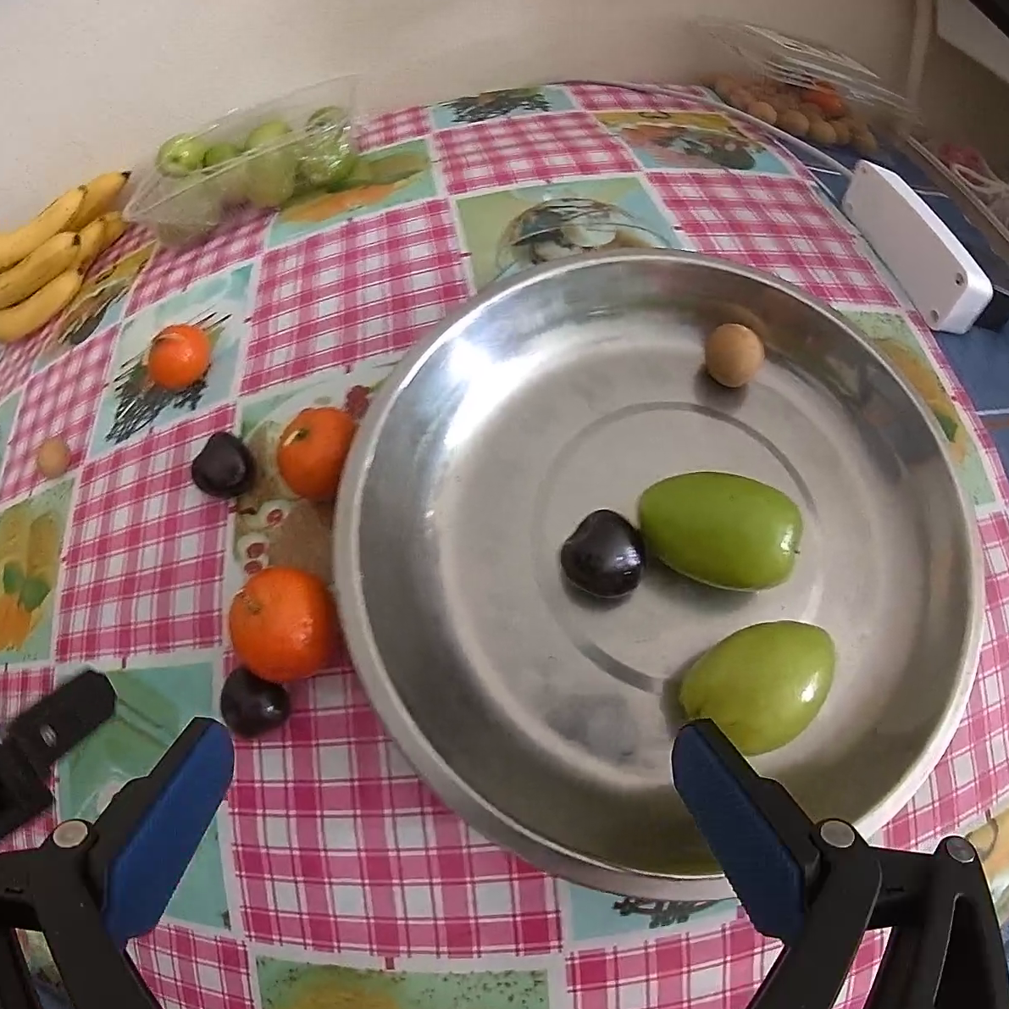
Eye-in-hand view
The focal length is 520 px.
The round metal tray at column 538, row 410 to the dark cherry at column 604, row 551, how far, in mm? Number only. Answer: 72
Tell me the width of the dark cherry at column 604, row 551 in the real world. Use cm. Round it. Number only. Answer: 3
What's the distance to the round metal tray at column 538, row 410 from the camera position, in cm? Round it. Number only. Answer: 20
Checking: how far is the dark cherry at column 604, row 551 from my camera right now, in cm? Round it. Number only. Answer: 16
